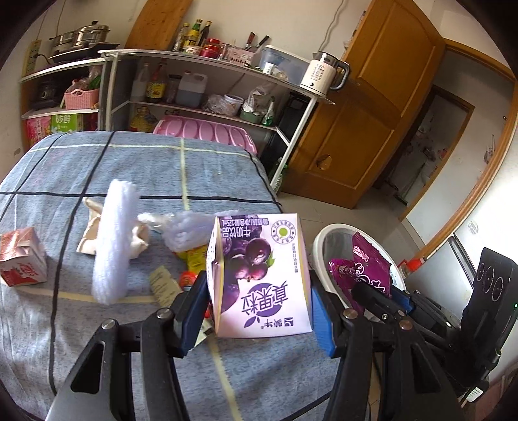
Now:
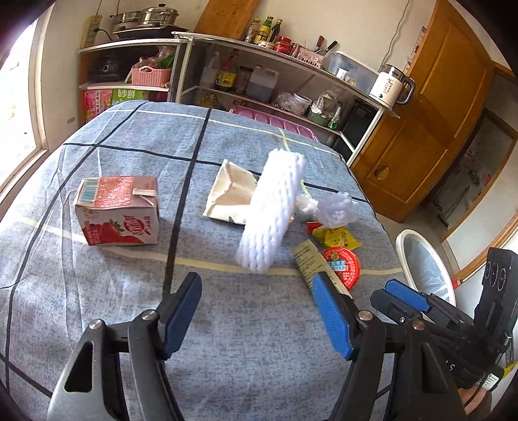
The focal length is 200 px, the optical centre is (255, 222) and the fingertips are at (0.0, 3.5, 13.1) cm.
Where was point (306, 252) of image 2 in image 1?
[159, 278]
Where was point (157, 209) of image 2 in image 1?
[40, 253]
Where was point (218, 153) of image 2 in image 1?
[106, 181]
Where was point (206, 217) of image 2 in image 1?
[79, 252]
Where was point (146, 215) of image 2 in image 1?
[28, 262]
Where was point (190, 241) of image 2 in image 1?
[68, 276]
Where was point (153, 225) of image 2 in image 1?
[36, 268]
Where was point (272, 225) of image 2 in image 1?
[107, 259]
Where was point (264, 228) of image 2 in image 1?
[103, 262]
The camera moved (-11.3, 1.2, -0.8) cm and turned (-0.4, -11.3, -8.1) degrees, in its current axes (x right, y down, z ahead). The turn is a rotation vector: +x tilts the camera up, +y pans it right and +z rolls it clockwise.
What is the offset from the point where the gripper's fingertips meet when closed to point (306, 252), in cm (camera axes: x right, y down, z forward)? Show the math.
Same point in image 1: (159, 278)
Lens distortion: too large to triangulate
Depth ≈ 19.1 cm
Right of the camera = (x − centre x) × depth ÷ focal length = (306 − 255) × 19.1 ÷ 200 = 4.9 cm
Down from the camera = (y − centre y) × depth ÷ focal length = (252 − 222) × 19.1 ÷ 200 = 2.9 cm
From the fingertips = (right, down, depth) − fingertips = (4.9, 2.9, 19.1) − (0.0, 3.5, 13.1) = (4.9, -0.6, 6.0) cm
Is that point where the fingertips would close? no
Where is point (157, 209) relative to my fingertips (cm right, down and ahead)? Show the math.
Same point in image 1: (40, 253)
Lens distortion: too large to triangulate
Depth ≈ 14.4 cm
Right of the camera ≈ -7.8 cm
Down from the camera ≈ -1.0 cm
From the fingertips = (right, down, depth) − fingertips = (-7.8, -1.0, 14.4) − (0.0, 3.5, 13.1) = (-7.8, -4.5, 1.3) cm
Is that point where the fingertips would close? no
